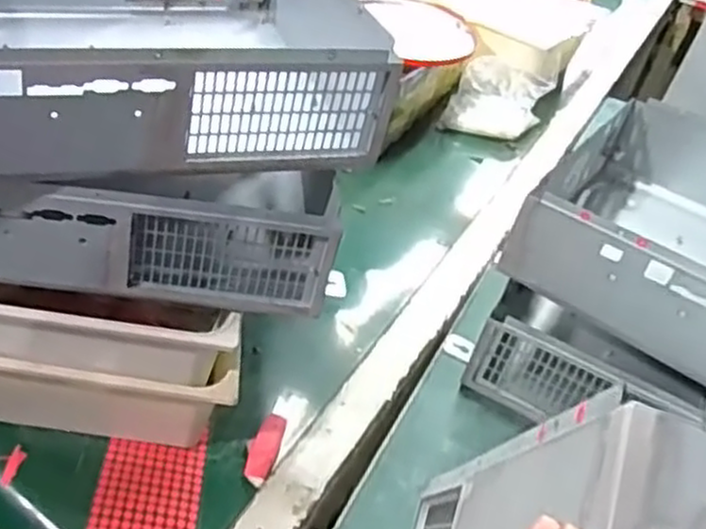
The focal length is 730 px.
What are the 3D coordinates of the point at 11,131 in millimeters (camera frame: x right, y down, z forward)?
(-238, -92, 468)

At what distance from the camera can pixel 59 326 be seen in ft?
1.97

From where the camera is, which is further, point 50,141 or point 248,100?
point 248,100

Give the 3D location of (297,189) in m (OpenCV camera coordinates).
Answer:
(-0.060, -0.081, 0.767)

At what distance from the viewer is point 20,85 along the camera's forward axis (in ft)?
1.47

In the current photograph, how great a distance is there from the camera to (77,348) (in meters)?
0.63

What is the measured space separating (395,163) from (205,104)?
648 millimetres

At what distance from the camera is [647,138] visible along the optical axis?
0.97m

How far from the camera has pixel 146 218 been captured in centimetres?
55.1

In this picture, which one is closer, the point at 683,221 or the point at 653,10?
the point at 683,221

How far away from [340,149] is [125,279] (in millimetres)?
205

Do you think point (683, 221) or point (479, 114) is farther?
point (479, 114)

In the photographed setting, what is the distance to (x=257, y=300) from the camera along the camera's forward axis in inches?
24.21

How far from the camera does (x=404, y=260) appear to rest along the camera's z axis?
3.203 ft

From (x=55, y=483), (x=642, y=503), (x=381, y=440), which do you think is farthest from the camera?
(x=381, y=440)

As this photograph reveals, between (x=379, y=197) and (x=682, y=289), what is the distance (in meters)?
0.44

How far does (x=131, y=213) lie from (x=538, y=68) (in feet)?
3.00

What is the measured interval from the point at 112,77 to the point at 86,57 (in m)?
0.02

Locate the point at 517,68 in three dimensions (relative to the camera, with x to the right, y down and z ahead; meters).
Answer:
(0.274, -0.343, 1.300)

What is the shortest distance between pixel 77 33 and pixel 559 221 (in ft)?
1.67

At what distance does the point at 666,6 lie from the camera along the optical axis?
176.8 cm

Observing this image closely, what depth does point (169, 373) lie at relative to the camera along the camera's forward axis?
2.120ft

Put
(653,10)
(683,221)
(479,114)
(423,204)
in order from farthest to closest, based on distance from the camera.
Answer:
(653,10) → (479,114) → (423,204) → (683,221)
